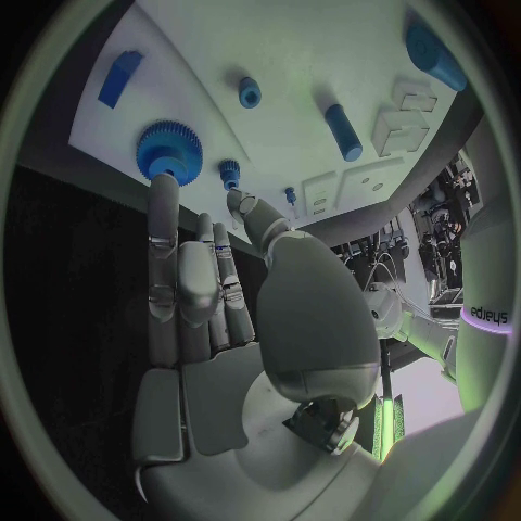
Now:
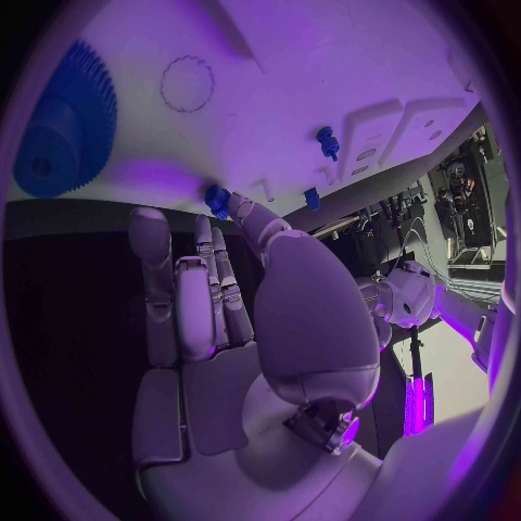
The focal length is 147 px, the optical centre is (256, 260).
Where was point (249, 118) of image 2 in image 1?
[249, 182]
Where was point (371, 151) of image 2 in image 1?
[323, 200]
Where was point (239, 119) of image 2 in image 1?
[245, 181]
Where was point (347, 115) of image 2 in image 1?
[302, 181]
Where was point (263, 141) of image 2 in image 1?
[255, 191]
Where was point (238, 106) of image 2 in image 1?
[246, 177]
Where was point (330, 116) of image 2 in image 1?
[291, 182]
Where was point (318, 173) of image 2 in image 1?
[289, 211]
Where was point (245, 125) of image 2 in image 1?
[248, 184]
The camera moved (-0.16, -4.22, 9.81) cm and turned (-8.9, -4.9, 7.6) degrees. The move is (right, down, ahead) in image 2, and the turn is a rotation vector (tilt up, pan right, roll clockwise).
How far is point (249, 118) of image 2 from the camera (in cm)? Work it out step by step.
Same point in image 1: (249, 182)
Lens distortion: too large to triangulate
Depth ≈ 7.2 cm
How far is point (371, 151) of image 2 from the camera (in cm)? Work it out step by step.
Same point in image 1: (323, 200)
Lens distortion: too large to triangulate
Depth ≈ 11.5 cm
